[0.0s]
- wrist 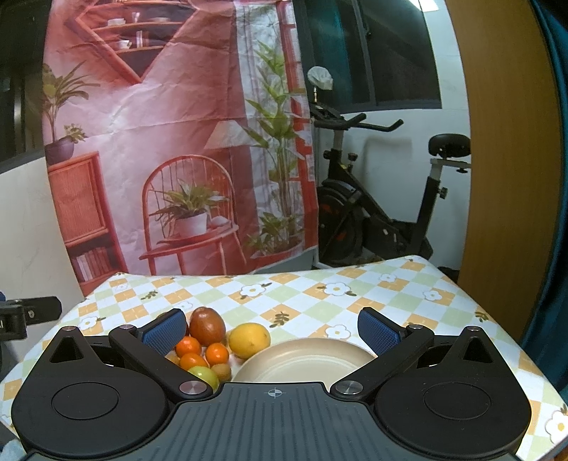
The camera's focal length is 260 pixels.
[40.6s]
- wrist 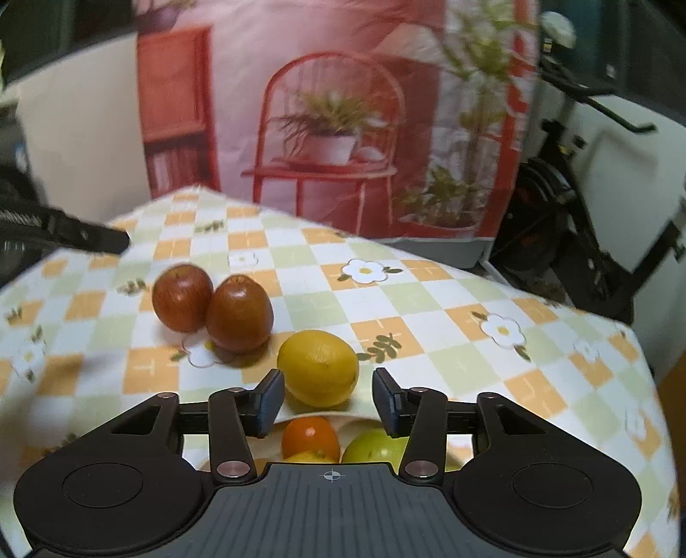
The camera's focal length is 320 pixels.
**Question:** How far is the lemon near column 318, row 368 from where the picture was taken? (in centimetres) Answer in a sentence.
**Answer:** Measured from the camera, the lemon near column 318, row 368 is 20.7 centimetres away.

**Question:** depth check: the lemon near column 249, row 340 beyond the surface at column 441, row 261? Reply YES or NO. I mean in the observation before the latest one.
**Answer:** NO.

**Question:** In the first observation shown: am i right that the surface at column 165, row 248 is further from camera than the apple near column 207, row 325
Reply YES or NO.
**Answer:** YES.

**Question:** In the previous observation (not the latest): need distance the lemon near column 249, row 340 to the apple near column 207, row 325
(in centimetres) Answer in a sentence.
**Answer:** The estimated distance from the apple near column 207, row 325 to the lemon near column 249, row 340 is 8.0 centimetres.

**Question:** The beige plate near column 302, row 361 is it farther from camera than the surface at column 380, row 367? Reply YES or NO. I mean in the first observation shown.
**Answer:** YES.

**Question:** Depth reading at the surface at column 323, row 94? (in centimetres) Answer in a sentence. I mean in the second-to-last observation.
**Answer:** The surface at column 323, row 94 appears at a camera distance of 167.5 centimetres.

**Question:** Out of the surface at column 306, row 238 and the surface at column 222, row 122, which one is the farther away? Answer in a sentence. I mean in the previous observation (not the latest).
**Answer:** When the surface at column 306, row 238 and the surface at column 222, row 122 are compared by camera distance, the farther is the surface at column 306, row 238.

